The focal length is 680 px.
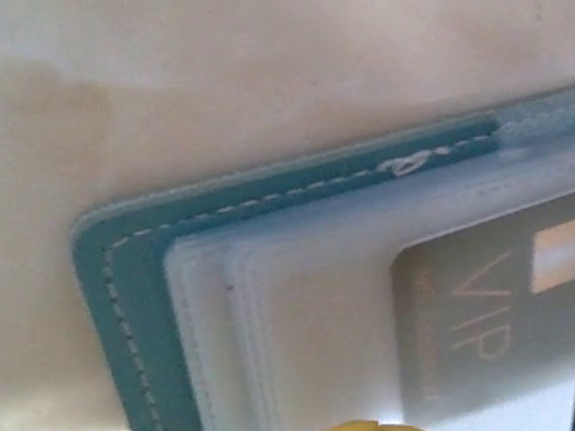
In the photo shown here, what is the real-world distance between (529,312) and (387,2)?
50 mm

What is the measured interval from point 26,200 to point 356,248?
0.127 feet

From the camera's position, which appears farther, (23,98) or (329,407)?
(329,407)

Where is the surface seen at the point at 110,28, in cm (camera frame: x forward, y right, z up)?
(7.4, -1.9, 2.0)

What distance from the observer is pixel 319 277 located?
85 mm

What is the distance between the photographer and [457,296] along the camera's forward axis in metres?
0.093

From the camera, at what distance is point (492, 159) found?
8.9 cm

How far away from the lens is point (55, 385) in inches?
3.63

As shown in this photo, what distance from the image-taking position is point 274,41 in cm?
8.0

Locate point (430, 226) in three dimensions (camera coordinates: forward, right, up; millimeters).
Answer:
(87, 19, -1)

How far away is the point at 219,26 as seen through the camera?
0.077 meters

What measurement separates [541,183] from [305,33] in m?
0.038

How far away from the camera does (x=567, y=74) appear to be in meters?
0.095

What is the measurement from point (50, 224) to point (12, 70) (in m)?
0.018

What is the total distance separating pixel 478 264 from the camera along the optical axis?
9.2 cm

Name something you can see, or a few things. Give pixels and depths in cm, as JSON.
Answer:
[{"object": "holder", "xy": [120, 293], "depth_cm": 8.4}]
